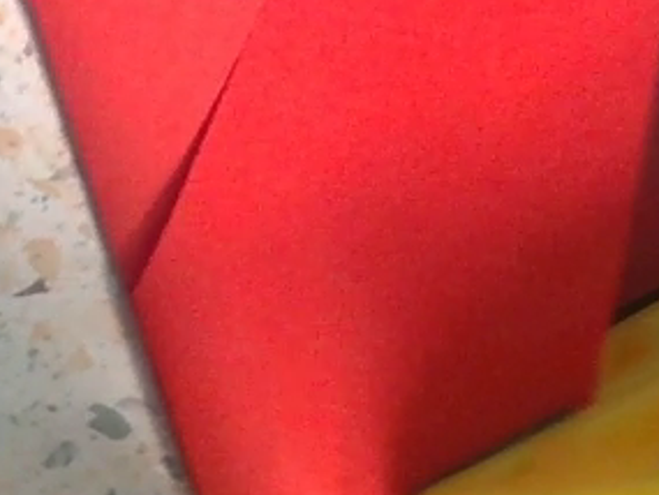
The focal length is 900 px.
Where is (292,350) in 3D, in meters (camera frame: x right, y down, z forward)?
(-0.004, 0.012, 0.100)

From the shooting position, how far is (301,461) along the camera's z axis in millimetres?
102

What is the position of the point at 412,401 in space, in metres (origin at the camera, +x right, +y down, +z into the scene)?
(0.010, 0.019, 0.107)

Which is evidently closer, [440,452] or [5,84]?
[5,84]

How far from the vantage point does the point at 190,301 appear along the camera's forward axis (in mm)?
95

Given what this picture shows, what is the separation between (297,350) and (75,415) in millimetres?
25

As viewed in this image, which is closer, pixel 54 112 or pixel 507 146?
pixel 54 112

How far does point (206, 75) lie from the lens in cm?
9.4

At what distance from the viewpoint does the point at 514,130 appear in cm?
11.3

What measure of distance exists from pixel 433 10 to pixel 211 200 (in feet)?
0.116

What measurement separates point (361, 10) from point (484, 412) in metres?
0.050

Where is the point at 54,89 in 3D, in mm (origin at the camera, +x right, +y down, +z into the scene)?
(-26, -15, 86)

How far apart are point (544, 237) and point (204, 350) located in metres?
0.046

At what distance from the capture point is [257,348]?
3.87 inches

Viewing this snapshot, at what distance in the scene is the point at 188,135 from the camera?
0.307ft

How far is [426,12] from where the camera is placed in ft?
0.352

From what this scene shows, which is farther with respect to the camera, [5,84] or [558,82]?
[558,82]

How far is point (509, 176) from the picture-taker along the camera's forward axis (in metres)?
0.112

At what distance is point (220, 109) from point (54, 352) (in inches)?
1.19

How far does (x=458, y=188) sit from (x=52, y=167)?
1.88 inches

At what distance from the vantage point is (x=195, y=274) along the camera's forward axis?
0.311 ft
